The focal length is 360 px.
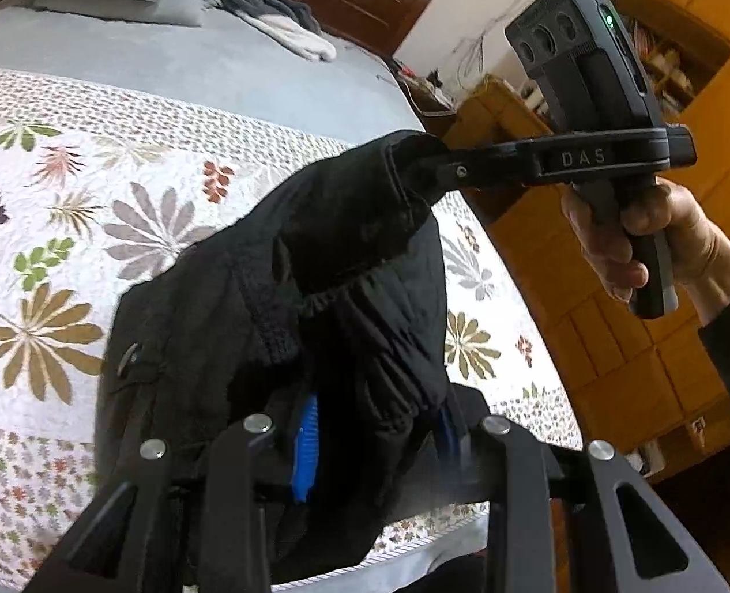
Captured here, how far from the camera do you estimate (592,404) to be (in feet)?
4.513

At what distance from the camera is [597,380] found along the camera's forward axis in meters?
1.374

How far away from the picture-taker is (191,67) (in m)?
0.657

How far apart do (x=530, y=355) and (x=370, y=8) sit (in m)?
1.759

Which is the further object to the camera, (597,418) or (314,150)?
(597,418)

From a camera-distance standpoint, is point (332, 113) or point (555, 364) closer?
point (332, 113)

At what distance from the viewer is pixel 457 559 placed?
36.4cm

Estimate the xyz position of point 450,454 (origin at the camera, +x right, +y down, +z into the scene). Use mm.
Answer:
(20, 38, 78)

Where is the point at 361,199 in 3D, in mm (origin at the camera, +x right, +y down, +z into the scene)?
(-2, -37, 133)

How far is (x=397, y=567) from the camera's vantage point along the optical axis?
0.324 meters

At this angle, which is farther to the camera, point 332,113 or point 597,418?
point 597,418

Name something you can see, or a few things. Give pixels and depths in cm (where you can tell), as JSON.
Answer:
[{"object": "bed", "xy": [271, 85], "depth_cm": 79.8}, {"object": "pants", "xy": [283, 298]}]

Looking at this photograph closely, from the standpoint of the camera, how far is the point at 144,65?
565mm

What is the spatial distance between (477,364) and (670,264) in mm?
430

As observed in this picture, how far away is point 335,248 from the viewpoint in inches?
5.13

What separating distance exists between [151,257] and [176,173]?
0.578 feet

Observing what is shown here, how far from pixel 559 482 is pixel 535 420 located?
602 millimetres

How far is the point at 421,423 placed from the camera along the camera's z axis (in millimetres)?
100
